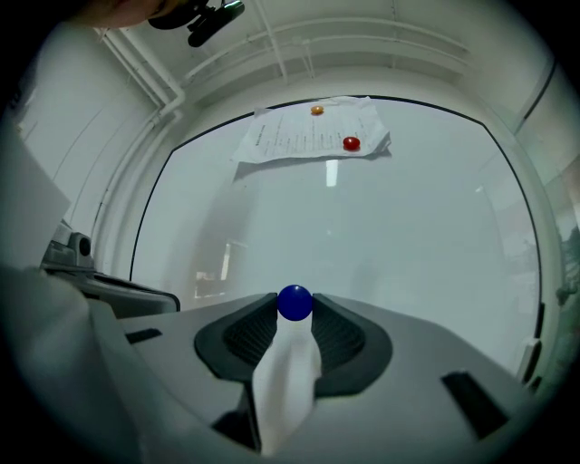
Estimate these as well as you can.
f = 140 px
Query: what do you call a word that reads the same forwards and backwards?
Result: it's called a palindrome.
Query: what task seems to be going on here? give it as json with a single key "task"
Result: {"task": "placing a round magnet on a whiteboard"}
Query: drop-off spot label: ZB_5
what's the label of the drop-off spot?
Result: it's ZB_5
Query: Find the depth of the surface at (290, 241). Report lengths in mm.
Result: roughly 186 mm
Query: how far between the surface at (290, 241) and the orange magnet at (315, 110)
Report lengths in mm.
Result: roughly 307 mm
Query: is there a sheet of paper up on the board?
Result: yes, there is
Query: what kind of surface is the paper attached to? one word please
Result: whiteboard
